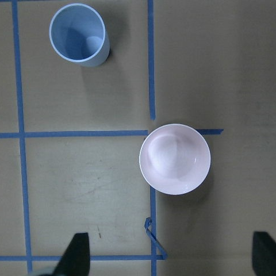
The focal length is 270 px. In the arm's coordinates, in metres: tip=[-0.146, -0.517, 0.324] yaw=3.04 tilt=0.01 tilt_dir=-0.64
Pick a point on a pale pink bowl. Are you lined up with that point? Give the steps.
Pale pink bowl: pixel (174, 159)
Going straight down, the gripper lands at: (160, 153)
Offset right in the picture ≈ 0.025 m
Offset up in the picture ≈ -0.012 m
Picture right, in the arm's axes = (cos(yaw), sin(yaw)) = (cos(3.04), sin(3.04)) = (-0.995, 0.101)
Picture up, in the arm's axes = (-sin(yaw), cos(yaw)) = (-0.101, -0.995)
Move = offset right * picture right + offset up * picture up = 0.025 * (-0.995, 0.101) + (-0.012) * (-0.101, -0.995) = (-0.024, 0.014) m
Goal = tip + move = (-0.146, -0.517) + (-0.024, 0.014) = (-0.170, -0.503) m
Distance to move = sqrt((-0.024)^2 + 0.014^2) = 0.028 m
Lined up (within 0.02 m)? 0.028 >= 0.02, so no
